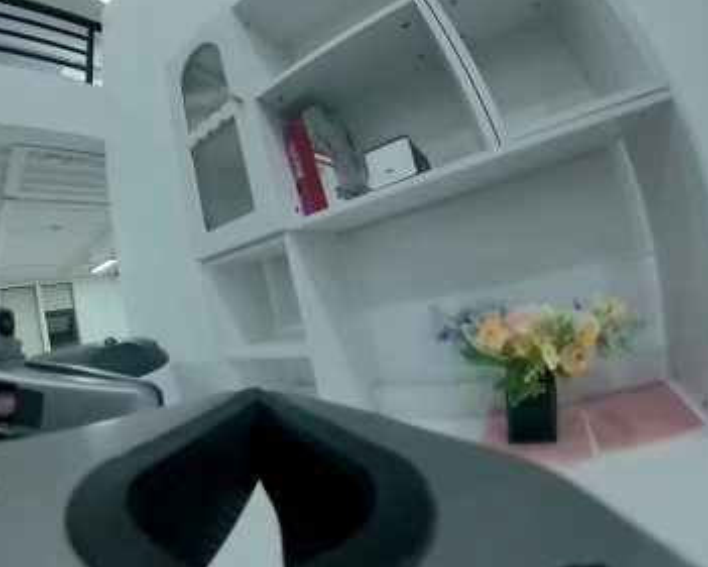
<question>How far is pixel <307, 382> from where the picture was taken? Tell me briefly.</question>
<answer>92.2 cm from the camera.</answer>
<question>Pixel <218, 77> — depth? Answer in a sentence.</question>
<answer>I'd say 61.0 cm.</answer>
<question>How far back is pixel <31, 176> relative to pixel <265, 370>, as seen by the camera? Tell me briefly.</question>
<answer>About 69.9 cm further away.</answer>
